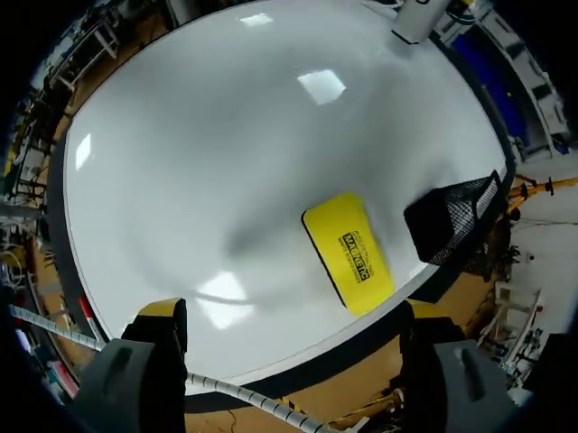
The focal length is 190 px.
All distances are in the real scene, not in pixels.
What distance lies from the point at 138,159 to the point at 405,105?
350 millimetres

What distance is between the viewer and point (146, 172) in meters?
0.164

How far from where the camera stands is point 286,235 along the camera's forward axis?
0.573ft

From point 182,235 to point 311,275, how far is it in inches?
5.21

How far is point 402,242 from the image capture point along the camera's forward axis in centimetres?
18.5

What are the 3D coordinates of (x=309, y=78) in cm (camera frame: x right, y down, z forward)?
(1.9, -17.0, 18.1)

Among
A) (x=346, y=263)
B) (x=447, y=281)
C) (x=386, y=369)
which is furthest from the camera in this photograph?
(x=386, y=369)

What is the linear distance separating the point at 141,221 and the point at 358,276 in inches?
9.10

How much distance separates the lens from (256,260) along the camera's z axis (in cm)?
17.2

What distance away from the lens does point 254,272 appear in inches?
6.74

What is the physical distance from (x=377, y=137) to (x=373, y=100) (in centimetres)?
5.6

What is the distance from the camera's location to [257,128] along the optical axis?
0.575 ft

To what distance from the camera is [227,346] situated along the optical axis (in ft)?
0.544

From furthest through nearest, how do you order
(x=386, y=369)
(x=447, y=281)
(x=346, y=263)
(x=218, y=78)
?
(x=386, y=369) → (x=447, y=281) → (x=218, y=78) → (x=346, y=263)

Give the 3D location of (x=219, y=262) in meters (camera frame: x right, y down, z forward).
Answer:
(-0.071, 0.040, 0.169)

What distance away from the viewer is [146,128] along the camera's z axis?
0.541 ft

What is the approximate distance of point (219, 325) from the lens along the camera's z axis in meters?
0.166

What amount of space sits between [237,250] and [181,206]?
0.073 metres

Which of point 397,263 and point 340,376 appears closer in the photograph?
point 397,263

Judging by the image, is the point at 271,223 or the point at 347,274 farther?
the point at 271,223

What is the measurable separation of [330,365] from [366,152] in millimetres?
250

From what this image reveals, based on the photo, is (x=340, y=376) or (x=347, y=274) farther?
(x=340, y=376)

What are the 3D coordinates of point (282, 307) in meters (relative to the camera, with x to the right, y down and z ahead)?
(-0.011, 0.084, 0.172)
